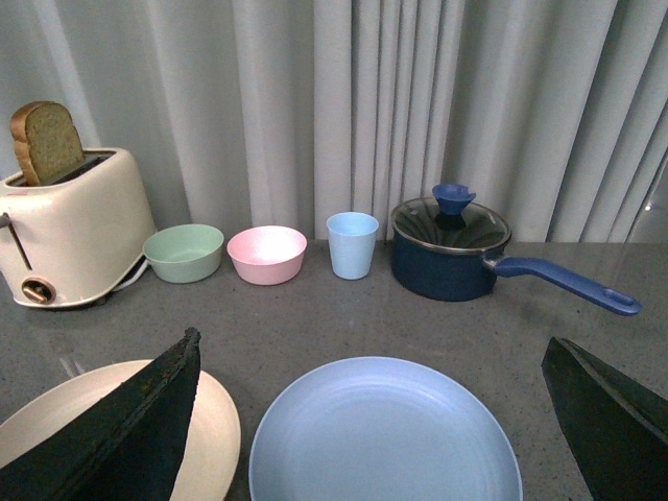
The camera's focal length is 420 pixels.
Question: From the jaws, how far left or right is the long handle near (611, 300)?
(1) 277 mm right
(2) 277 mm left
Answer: (1)

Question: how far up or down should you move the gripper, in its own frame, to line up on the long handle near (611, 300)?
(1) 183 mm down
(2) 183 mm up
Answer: (1)

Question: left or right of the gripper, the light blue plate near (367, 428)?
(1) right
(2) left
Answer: (1)

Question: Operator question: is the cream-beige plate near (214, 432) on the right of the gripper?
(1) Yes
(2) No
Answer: (2)

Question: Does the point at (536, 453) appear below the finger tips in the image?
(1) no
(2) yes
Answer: (2)

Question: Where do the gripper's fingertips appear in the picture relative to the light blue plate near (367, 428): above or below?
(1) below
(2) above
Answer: (2)

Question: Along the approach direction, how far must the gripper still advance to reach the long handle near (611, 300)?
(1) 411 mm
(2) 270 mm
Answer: (2)

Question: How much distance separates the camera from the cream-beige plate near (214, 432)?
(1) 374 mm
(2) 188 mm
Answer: (1)

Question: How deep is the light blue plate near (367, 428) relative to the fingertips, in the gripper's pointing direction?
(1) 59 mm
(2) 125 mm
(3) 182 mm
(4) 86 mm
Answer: (3)

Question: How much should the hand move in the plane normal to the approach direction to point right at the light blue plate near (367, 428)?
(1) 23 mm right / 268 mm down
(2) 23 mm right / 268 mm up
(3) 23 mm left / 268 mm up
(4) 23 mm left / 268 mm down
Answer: (1)

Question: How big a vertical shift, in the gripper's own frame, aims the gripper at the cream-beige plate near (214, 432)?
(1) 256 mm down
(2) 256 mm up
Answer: (1)

